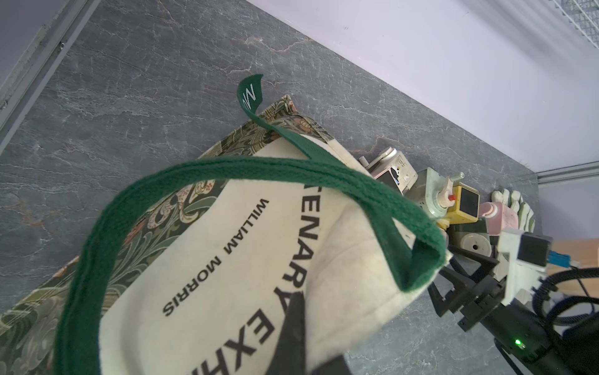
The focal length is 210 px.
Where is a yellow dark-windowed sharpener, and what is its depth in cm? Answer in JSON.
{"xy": [462, 214], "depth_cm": 36.7}
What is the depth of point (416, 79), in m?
0.46
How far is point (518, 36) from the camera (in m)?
0.36
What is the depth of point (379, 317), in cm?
7.0
